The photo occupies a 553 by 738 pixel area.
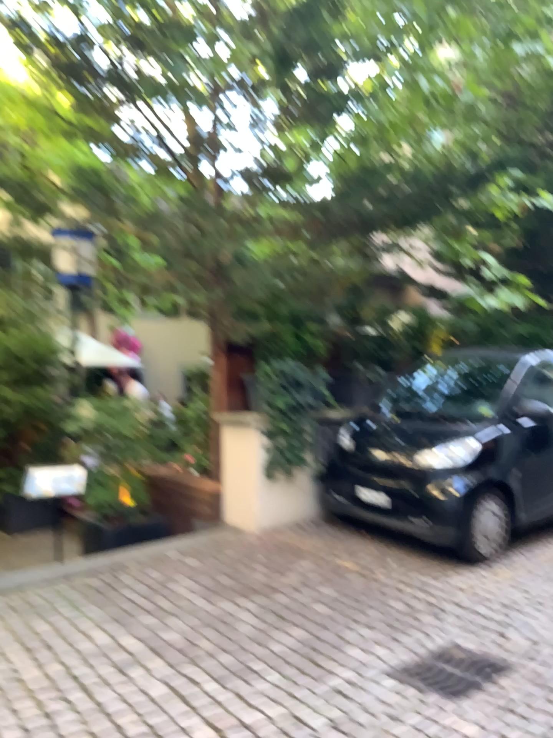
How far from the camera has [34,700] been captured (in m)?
2.53

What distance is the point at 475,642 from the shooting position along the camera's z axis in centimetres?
321

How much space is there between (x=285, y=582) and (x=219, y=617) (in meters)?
0.59

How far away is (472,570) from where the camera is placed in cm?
410

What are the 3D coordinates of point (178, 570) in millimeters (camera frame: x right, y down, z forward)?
(-626, 1358, 4020)

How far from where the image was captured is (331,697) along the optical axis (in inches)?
104

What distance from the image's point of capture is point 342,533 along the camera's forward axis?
475cm

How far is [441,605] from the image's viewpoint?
3.63 meters

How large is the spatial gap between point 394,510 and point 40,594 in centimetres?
242

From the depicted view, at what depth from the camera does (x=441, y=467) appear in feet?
14.3

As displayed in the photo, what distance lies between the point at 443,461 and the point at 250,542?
4.89ft

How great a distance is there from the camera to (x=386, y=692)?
2.69m

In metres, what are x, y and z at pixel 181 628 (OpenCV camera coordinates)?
(-0.50, 1.43, 3.31)

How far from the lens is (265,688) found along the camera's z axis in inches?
107

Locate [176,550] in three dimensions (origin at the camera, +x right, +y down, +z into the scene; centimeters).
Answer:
(-68, 130, 425)
